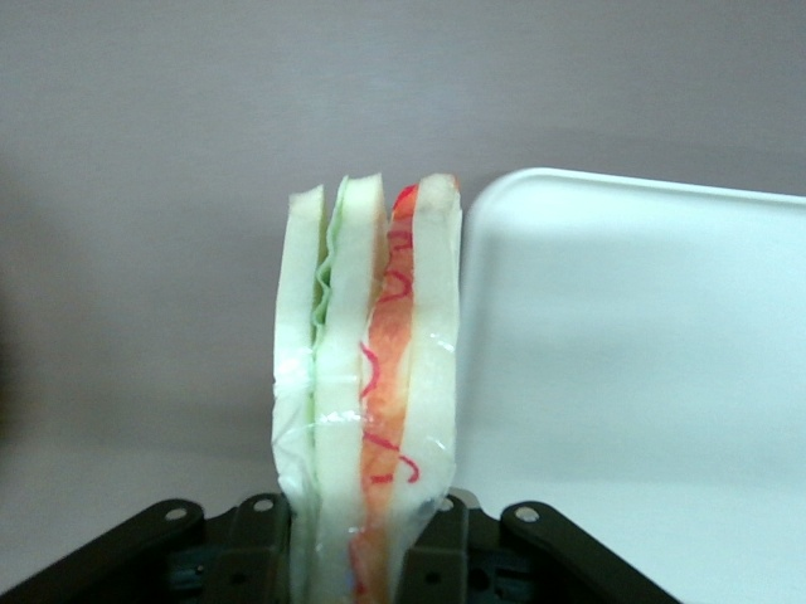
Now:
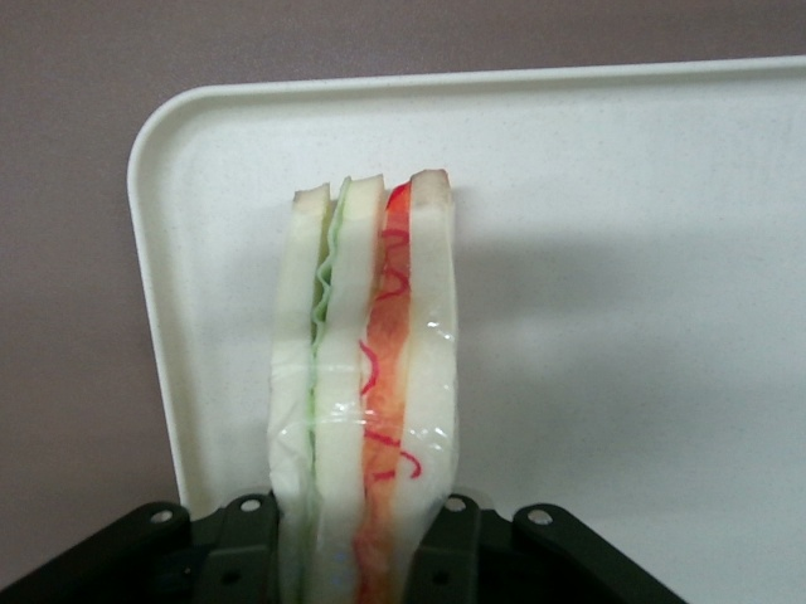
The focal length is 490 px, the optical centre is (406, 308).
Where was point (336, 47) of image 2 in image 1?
[640, 147]
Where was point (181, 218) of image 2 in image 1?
[496, 248]
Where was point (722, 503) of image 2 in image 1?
out of view
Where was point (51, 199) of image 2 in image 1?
hidden
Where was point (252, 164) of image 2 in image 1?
[558, 219]
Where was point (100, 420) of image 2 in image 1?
hidden
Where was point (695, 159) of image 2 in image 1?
out of view
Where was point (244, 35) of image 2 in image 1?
[576, 128]
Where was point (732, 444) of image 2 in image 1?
out of view
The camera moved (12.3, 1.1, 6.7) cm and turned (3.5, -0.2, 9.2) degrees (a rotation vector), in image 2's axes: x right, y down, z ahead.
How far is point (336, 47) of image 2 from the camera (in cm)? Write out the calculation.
Match in image 1: (640, 147)
Lens distortion: small
Without the rotation = (640, 147) rotated by (-3.5, 0.2, -9.2) degrees = (612, 145)
Shift in x = 612 − 336 = 276 px
Pixels from centre = 612 − 406 = 206 px
Depth = (focal length × move right − pixels from centre × move ahead) / shift = (490 × 12.3 − 206 × 6.7) / 276 = (6027 − 1380.2) / 276 = 4646.8 / 276 = 16.8 cm
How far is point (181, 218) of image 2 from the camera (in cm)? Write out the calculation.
Match in image 1: (496, 248)
Lens distortion: small
Without the rotation = (496, 248) rotated by (-3.5, 0.2, -9.2) degrees = (489, 264)
Shift in x = 489 − 181 = 308 px
Pixels from centre = 489 − 406 = 83 px
Depth = (focal length × move right − pixels from centre × move ahead) / shift = (490 × 12.3 − 83 × 6.7) / 308 = (6027 − 556.1) / 308 = 5470.9 / 308 = 17.8 cm
